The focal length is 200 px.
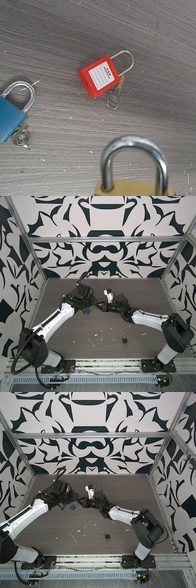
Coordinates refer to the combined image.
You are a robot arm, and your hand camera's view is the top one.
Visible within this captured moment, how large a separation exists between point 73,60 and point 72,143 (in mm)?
105

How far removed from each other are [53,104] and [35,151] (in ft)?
0.186

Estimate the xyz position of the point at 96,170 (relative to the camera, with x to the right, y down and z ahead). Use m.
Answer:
(0.002, 0.095, 0.292)

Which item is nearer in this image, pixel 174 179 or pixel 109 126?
pixel 109 126

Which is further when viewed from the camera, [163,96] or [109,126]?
[163,96]

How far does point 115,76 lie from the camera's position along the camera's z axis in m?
0.286

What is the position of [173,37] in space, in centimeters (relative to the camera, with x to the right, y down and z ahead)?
(14.5, -10.7, 36.1)

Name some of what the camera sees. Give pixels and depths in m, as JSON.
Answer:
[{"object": "blue padlock", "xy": [1, 119], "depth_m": 0.238}, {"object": "red padlock", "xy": [97, 74], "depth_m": 0.276}]

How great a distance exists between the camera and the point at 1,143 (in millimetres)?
250

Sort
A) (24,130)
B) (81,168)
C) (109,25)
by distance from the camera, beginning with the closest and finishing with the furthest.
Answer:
(24,130)
(81,168)
(109,25)

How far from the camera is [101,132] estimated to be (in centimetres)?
29.7

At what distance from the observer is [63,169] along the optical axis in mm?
275

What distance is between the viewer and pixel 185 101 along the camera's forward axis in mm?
368

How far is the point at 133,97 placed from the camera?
321mm

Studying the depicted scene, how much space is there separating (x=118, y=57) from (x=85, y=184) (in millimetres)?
178

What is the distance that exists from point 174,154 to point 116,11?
0.252 m

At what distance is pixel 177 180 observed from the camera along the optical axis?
352mm

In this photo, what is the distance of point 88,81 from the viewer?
271mm
